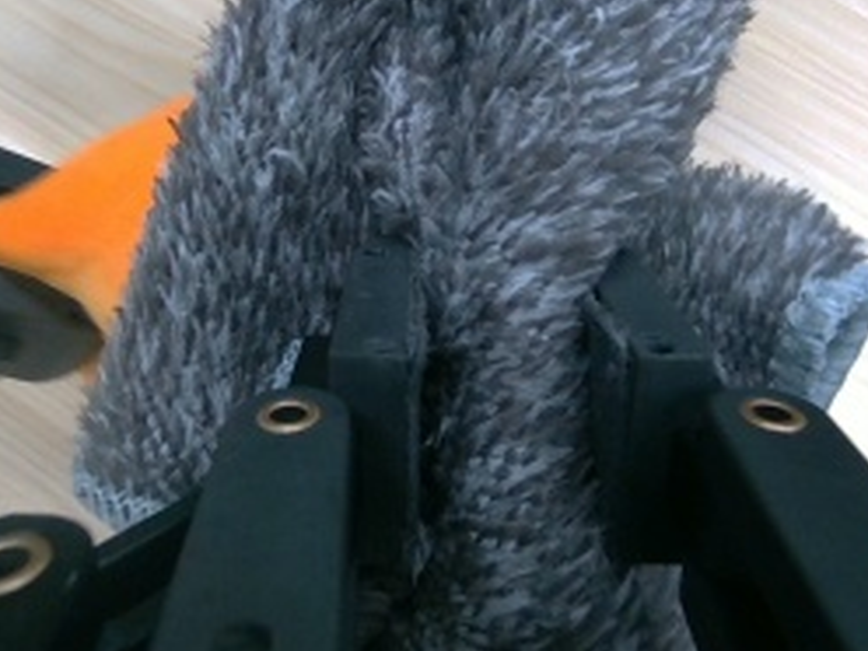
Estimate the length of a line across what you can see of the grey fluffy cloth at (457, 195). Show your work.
Actual span ≈ 9.3 cm
Endpoints: (195, 102), (864, 341)
Span in the image = √((864 - 195)² + (341 - 102)²) = 710 px
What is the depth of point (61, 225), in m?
0.13
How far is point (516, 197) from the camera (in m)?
0.09
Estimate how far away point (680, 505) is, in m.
0.08
